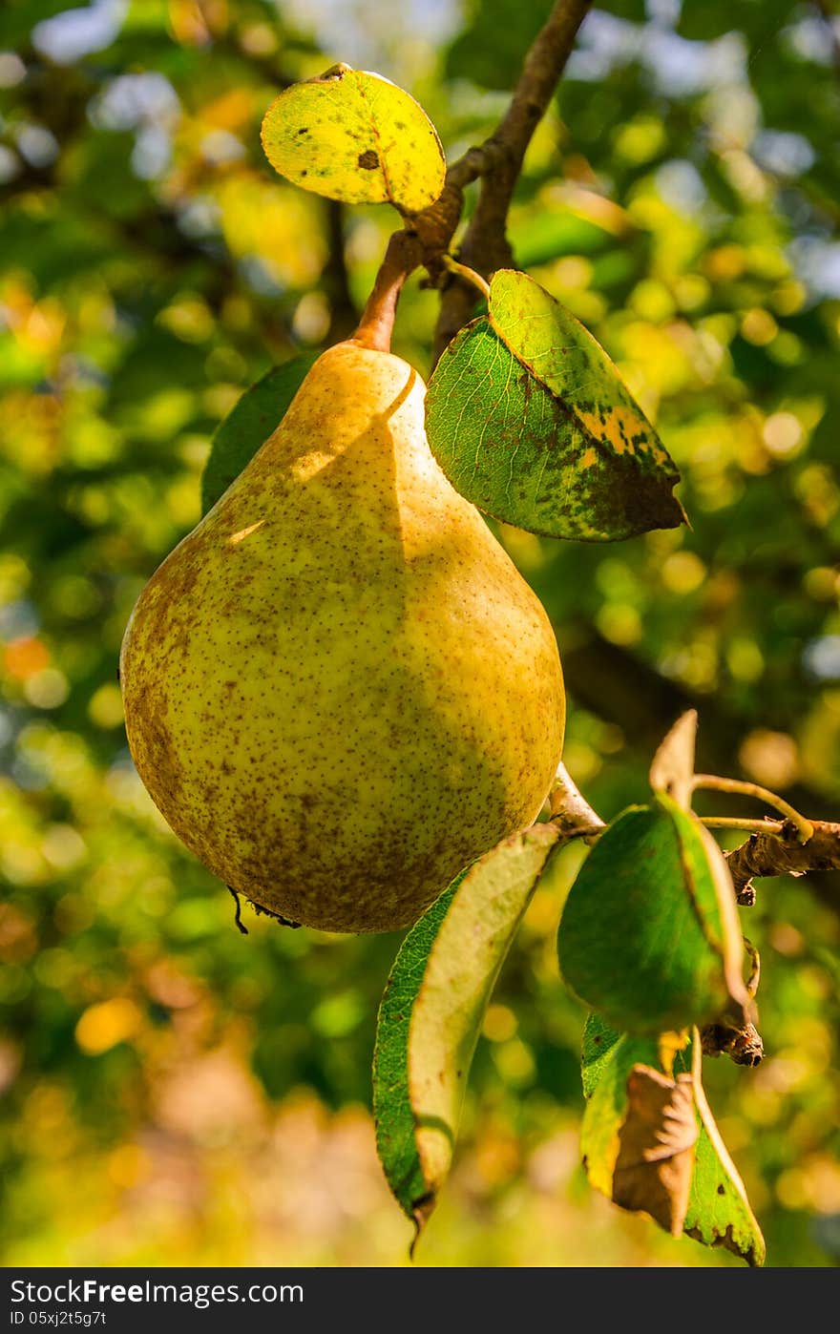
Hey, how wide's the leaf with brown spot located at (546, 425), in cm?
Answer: That'd be about 3.4 centimeters.
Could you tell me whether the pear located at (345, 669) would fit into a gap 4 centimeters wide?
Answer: No
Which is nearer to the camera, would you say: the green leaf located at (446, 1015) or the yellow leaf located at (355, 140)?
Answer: Looks like the green leaf.
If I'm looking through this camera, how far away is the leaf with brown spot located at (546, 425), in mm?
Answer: It's about 294 millimeters away.
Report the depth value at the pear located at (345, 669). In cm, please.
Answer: It's roughly 28.5 centimeters from the lens.
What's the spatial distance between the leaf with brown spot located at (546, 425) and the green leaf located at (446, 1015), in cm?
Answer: About 10.5 centimeters, straight-line.
